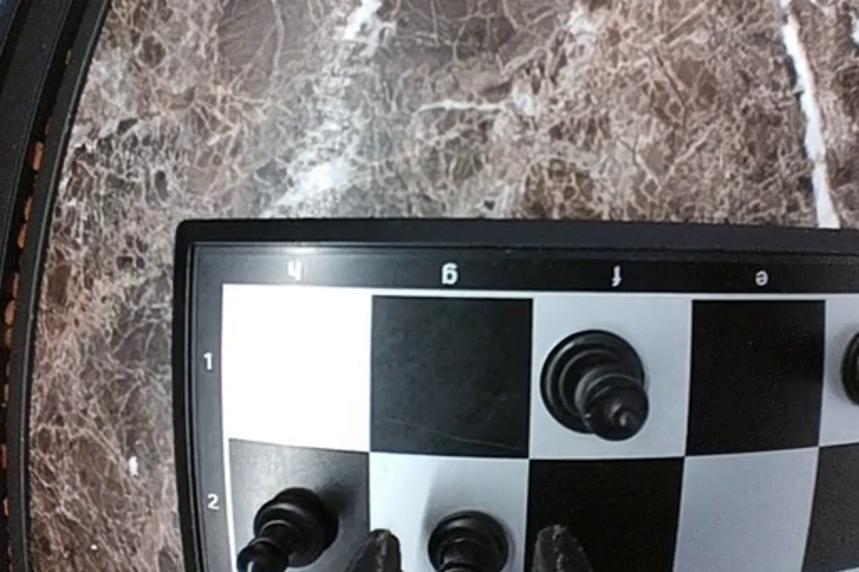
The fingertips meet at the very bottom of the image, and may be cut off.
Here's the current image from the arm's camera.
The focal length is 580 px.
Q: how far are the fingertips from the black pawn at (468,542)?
0.2 inches

